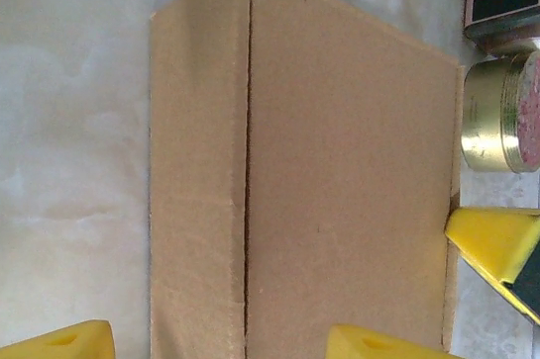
**Question:** How far ahead, along the approach direction, is the box seen at (x=305, y=146) from the gripper fingers? Roughly is fine. Spell it out.
**Answer:** two inches

**Question:** Side offset from my fingertips to the box seen at (x=305, y=146)? Roughly is fine. Spell it out.
**Answer:** right: one inch

**Question:** I want to point straight at the box seen at (x=305, y=146). In my camera view, up or down?
**Answer:** up

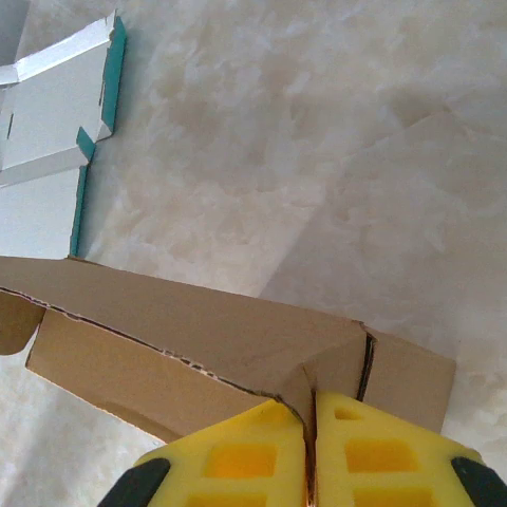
**Question:** I want to point straight at the brown cardboard box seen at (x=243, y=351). In my camera view, up or down?
**Answer:** up

